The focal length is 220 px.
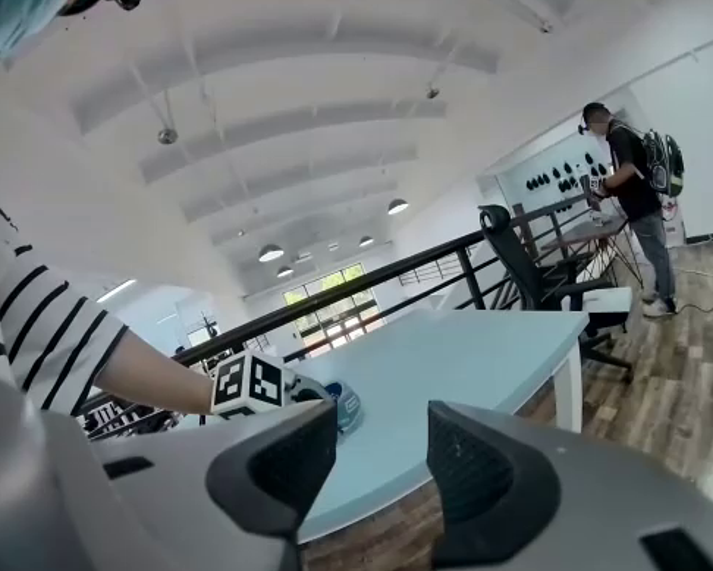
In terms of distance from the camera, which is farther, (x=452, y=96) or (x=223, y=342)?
(x=452, y=96)

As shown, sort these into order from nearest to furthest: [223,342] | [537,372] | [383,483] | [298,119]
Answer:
[383,483] → [537,372] → [223,342] → [298,119]

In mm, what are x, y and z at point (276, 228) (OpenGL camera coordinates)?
(-2169, 1542, -5781)

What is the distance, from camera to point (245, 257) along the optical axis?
6.128 meters

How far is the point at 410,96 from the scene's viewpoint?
10.832 feet

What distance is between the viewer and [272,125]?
307.3 centimetres

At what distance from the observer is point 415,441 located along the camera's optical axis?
278 millimetres

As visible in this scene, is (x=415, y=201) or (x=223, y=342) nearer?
(x=223, y=342)

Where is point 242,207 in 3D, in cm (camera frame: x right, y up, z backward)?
(-254.0, 172.3, -456.1)

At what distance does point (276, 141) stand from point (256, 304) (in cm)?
431.3

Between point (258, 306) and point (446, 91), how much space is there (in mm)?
6828

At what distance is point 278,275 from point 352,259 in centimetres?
214.5

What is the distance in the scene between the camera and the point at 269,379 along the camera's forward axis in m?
0.269

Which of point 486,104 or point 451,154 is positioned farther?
point 451,154

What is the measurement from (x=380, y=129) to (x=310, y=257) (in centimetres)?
384.2

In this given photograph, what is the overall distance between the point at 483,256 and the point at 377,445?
369.4cm

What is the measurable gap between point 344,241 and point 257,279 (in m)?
2.720

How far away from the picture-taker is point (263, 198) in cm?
456.2

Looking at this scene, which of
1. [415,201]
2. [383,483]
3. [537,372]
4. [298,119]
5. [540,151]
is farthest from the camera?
[415,201]

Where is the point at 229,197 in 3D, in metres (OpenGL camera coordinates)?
(-2.688, 1.847, -4.217)

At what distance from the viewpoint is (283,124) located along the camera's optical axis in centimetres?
312.5

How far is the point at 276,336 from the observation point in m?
6.191

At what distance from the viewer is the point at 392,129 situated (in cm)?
411.9
